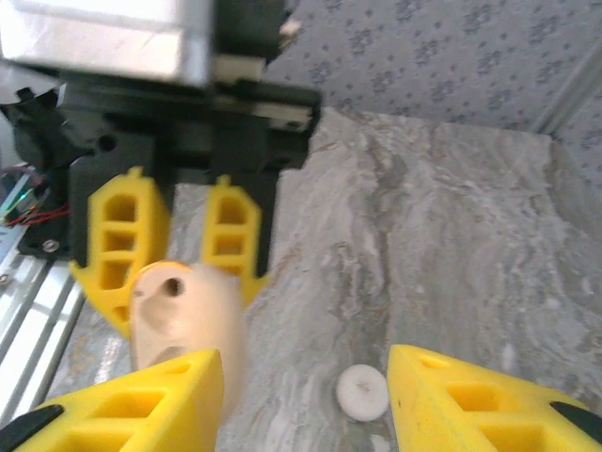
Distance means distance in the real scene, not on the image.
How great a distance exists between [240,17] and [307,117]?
5.0 centimetres

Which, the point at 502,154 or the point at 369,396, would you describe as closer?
the point at 369,396

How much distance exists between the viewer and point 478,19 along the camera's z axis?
1.909ft

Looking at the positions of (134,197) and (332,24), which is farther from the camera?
(332,24)

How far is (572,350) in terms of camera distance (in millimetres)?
410

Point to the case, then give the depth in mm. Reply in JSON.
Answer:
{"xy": [174, 315], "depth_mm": 118}

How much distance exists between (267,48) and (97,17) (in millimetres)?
43

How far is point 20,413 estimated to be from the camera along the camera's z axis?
0.994 feet

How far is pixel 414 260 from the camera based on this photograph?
460 mm

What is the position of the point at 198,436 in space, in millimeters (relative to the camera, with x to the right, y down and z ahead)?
(-21, 43, 74)

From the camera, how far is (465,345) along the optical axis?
39.6cm

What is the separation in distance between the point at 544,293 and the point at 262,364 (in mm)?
358

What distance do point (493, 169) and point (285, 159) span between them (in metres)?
0.557

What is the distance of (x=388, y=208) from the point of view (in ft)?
1.674

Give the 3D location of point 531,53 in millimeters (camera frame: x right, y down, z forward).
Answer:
(392, -295, 622)

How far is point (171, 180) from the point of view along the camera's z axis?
154mm

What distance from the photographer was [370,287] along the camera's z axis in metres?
0.426

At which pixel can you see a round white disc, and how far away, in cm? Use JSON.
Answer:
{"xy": [362, 391], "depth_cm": 33.2}

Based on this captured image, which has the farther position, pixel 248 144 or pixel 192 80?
pixel 248 144
